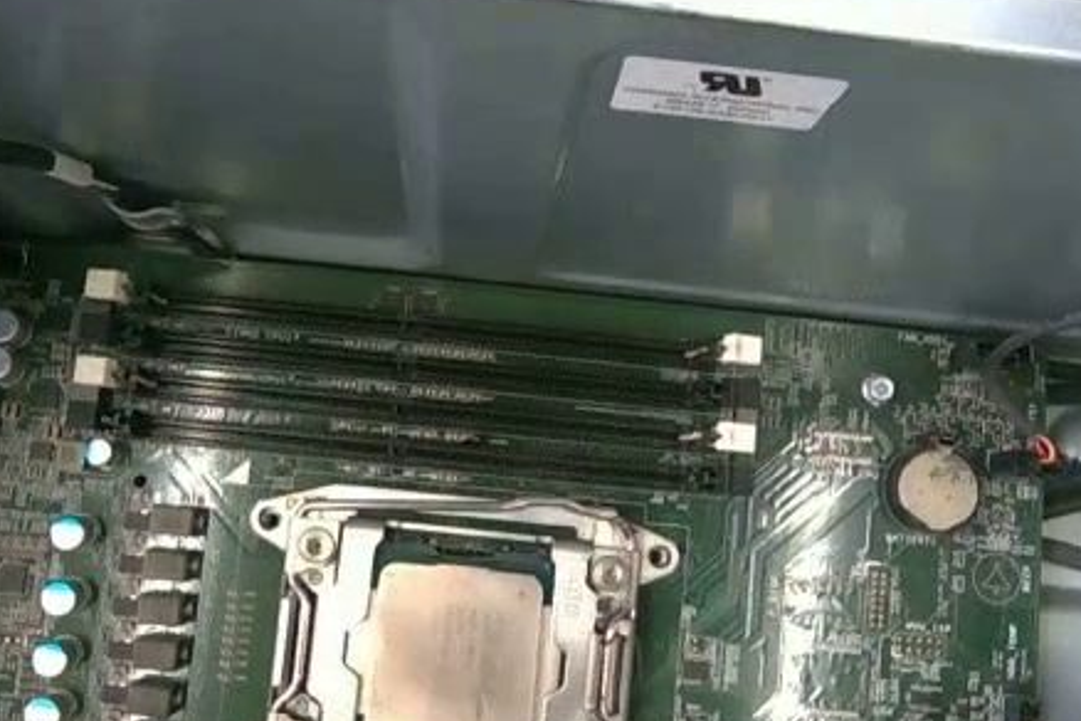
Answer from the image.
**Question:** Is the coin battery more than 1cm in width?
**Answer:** Yes.

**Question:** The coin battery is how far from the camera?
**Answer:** 23.7cm.

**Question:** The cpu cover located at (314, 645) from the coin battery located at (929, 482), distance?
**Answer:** 15.2cm.

